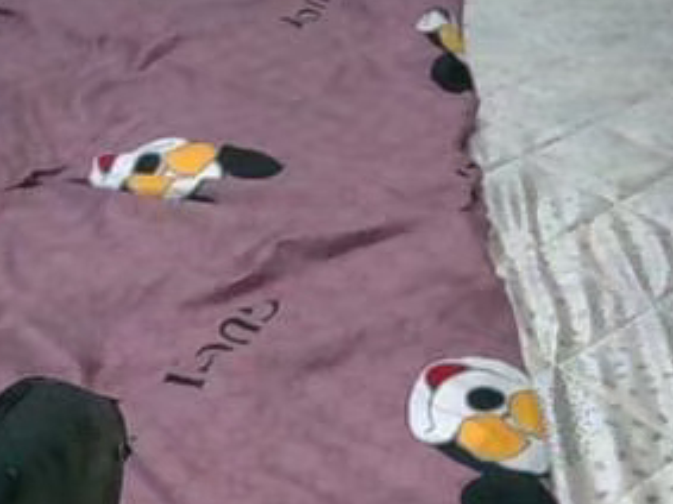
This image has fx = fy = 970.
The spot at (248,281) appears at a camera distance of 24 in.
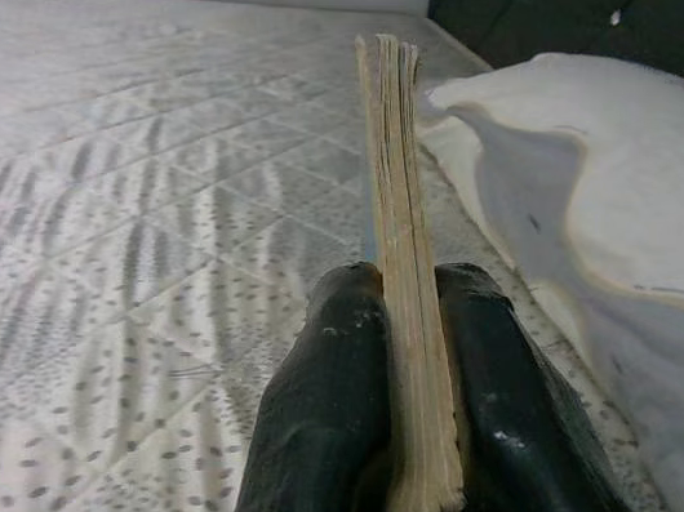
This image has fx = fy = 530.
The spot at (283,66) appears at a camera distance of 37 in.
